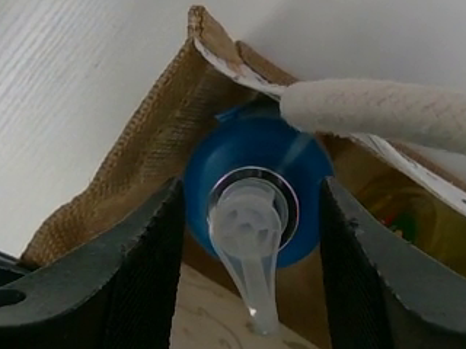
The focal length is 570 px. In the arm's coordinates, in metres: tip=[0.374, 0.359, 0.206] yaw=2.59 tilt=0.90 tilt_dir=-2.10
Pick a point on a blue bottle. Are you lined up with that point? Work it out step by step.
Blue bottle: pixel (235, 156)
Spot straight below the gripper: (251, 182)
Error right in the picture: about -0.007 m
Error up in the picture: about 0.006 m
Picture right, in the arm's axes = (cos(yaw), sin(yaw)) = (cos(2.59), sin(2.59)) = (-0.852, 0.524)
Picture up, in the arm's axes = (-sin(yaw), cos(yaw)) = (-0.524, -0.852)
Move = error right * picture right + error up * picture up = -0.007 * (-0.852, 0.524) + 0.006 * (-0.524, -0.852) = (0.003, -0.009) m
New position = tip + move = (0.374, 0.359) + (0.003, -0.009) = (0.377, 0.350) m
Length of the move = sqrt(0.003^2 + (-0.009)^2) = 0.009 m
Lined up (within 0.02 m)? 0.009 < 0.02, so yes
